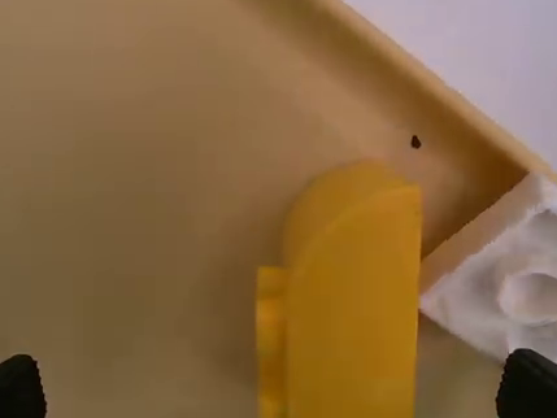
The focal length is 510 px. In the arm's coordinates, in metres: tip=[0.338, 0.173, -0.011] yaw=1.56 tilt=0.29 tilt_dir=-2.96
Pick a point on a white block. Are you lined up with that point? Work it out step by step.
White block: at (545, 257)
Spot straight below the gripper: (273, 381)
Gap right in the picture: about 0.050 m
Gap up in the picture: about 0.024 m
Picture right, in the arm's axes = (cos(yaw), sin(yaw)) = (cos(1.56), sin(1.56)) = (0.011, 1.000)
Picture up, in the arm's axes = (-sin(yaw), cos(yaw)) = (-1.000, 0.011)
Move = gap right * picture right + gap up * picture up = 0.050 * (0.011, 1.000) + 0.024 * (-1.000, 0.011) = (-0.023, 0.050) m
New position = tip + move = (0.338, 0.173) + (-0.023, 0.050) = (0.315, 0.223) m
Distance to move = sqrt((-0.023)^2 + 0.050^2) = 0.055 m
Lined up (within 0.02 m)? 0.055 >= 0.02, so no
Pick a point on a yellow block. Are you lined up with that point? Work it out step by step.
Yellow block: at (351, 349)
Spot straight below the gripper: (273, 381)
Gap right in the picture: about 0.013 m
Gap up in the picture: about 0.014 m
Picture right, in the arm's axes = (cos(yaw), sin(yaw)) = (cos(1.56), sin(1.56)) = (0.011, 1.000)
Picture up, in the arm's axes = (-sin(yaw), cos(yaw)) = (-1.000, 0.011)
Move = gap right * picture right + gap up * picture up = 0.013 * (0.011, 1.000) + 0.014 * (-1.000, 0.011) = (-0.014, 0.013) m
New position = tip + move = (0.338, 0.173) + (-0.014, 0.013) = (0.324, 0.186) m
Distance to move = sqrt((-0.014)^2 + 0.013^2) = 0.019 m
Lined up (within 0.02 m)? 0.019 < 0.02, so yes
